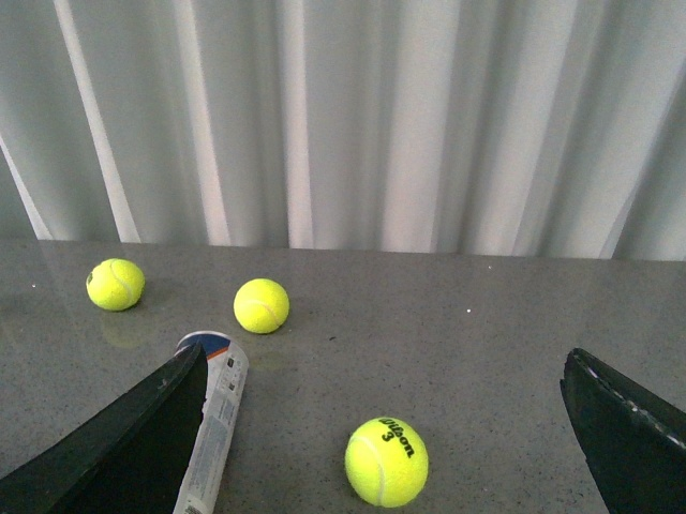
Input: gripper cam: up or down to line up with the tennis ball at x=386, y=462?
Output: Down.
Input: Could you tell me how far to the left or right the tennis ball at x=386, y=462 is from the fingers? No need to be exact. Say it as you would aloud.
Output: Right by twenty-four millimetres.
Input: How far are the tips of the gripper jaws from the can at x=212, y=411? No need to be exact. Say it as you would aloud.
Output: Two hundred ninety-five millimetres.
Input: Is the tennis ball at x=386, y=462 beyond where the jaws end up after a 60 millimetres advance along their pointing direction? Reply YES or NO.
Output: YES.
